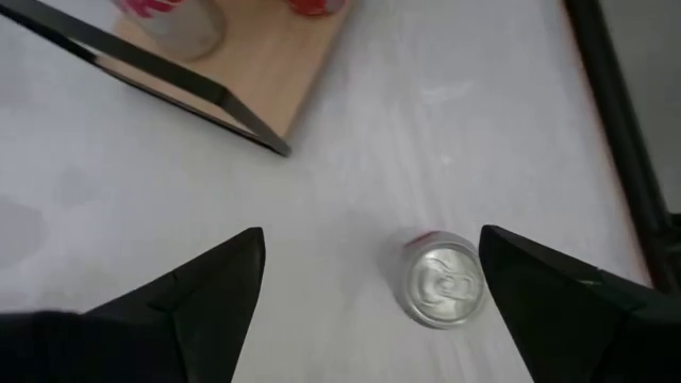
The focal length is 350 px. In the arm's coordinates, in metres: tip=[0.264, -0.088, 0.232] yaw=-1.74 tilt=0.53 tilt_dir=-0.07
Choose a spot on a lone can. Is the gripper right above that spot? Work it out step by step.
Lone can: pixel (445, 279)
Where the gripper would land: (363, 252)
Gap right in the image ~ 0.052 m
Gap up in the image ~ -0.017 m
Image right, in the arm's axes = (cos(yaw), sin(yaw)) = (cos(-1.74), sin(-1.74)) = (-0.168, -0.986)
Image up, in the arm's axes = (-sin(yaw), cos(yaw)) = (0.986, -0.168)
Move = gap right * image right + gap up * image up = 0.052 * (-0.168, -0.986) + (-0.017) * (0.986, -0.168) = (-0.025, -0.048) m
New position = tip + move = (0.264, -0.088) + (-0.025, -0.048) = (0.239, -0.136) m
Length of the move = sqrt((-0.025)**2 + (-0.048)**2) = 0.054 m
Lined up (within 0.02 m)? 0.054 >= 0.02, so no
